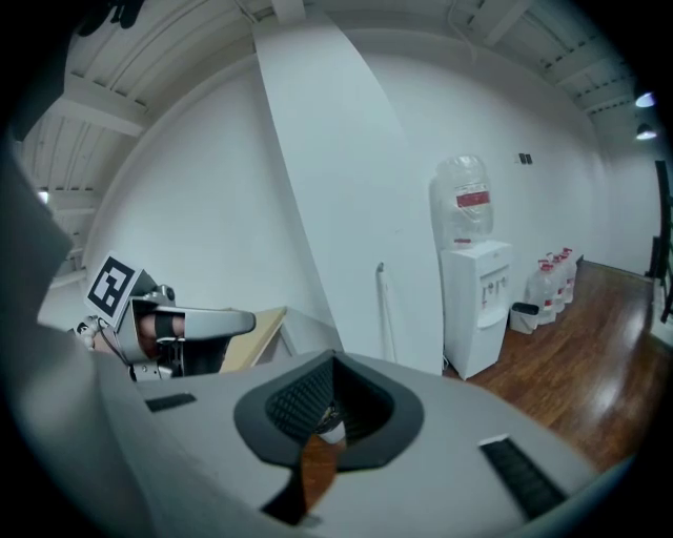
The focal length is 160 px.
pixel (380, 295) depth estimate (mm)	679
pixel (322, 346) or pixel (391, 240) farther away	pixel (322, 346)
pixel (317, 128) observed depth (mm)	543
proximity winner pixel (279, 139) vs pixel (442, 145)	pixel (279, 139)
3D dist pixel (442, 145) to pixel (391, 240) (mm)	786
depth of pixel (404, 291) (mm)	671
